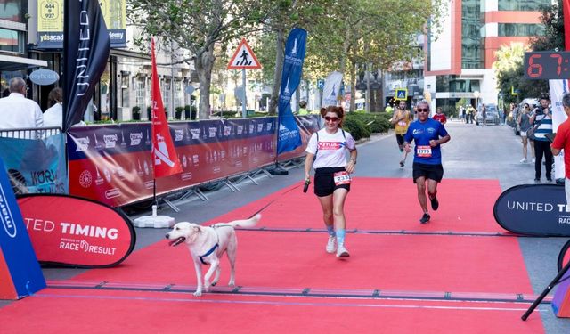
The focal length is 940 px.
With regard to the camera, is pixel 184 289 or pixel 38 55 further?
pixel 38 55

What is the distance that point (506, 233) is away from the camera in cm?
1267

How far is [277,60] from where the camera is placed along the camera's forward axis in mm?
32156

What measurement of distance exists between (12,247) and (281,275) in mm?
2690

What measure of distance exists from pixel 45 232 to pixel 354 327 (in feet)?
13.4

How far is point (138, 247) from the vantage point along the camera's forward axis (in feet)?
38.0

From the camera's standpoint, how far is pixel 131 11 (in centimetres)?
2881

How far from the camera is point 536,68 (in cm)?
971

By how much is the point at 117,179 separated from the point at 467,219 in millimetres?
5342

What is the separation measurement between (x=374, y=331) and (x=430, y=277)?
2.47 m

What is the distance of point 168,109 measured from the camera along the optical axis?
72375 mm

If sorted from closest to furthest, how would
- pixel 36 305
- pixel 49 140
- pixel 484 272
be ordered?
pixel 36 305
pixel 484 272
pixel 49 140

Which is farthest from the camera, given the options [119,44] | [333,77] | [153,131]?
[119,44]

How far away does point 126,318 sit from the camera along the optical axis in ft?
24.8

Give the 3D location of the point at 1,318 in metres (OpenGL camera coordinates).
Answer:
(-2.30, -1.23, -7.59)

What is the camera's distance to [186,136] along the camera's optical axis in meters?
16.8

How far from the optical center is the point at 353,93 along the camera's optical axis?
61.5m

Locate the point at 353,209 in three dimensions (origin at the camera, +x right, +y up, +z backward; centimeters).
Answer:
(115, -72, -1580)

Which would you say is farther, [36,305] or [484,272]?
[484,272]

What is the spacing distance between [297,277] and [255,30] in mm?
18804

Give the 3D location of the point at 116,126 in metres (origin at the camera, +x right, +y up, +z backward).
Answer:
(-2.50, 0.61, -13.88)

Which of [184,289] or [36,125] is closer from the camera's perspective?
[184,289]

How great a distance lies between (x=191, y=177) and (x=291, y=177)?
6218mm
